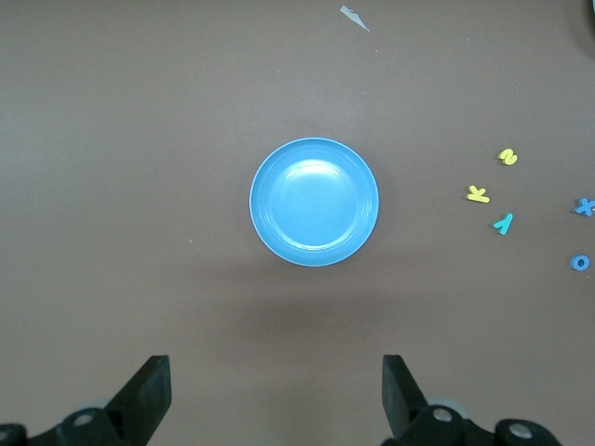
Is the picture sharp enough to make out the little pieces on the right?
Yes, the small colourful pieces on the right are in reasonably clear focus.
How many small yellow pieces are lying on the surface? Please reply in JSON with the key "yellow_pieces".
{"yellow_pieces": 2}
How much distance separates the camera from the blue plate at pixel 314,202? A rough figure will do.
57 centimeters
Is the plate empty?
Yes, there is nothing on the plate.
